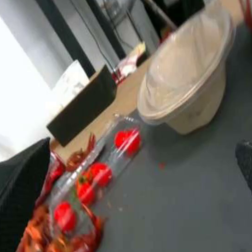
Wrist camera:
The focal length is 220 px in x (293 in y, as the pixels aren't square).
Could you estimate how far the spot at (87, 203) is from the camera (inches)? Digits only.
14.3

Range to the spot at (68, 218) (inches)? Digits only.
13.9

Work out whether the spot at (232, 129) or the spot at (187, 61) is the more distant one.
spot at (187, 61)

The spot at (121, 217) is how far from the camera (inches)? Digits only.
11.9

